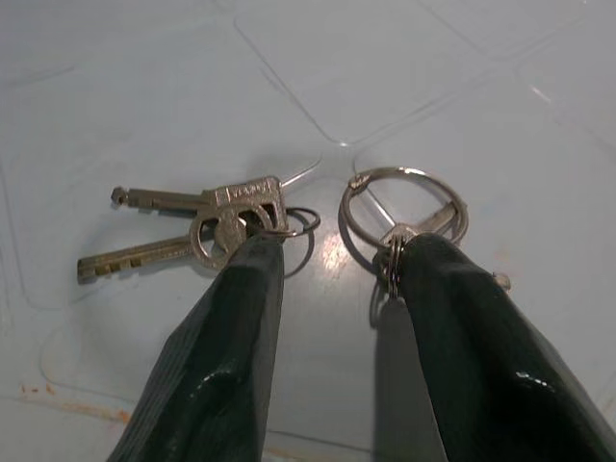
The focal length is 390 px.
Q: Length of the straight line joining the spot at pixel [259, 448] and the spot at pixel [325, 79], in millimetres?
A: 140
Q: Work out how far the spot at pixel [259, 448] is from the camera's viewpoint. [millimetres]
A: 72
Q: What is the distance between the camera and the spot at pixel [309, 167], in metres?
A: 0.139
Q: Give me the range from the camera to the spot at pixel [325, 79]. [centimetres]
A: 16.6
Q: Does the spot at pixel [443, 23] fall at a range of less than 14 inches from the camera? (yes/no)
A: yes
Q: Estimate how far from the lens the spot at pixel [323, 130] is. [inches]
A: 5.8
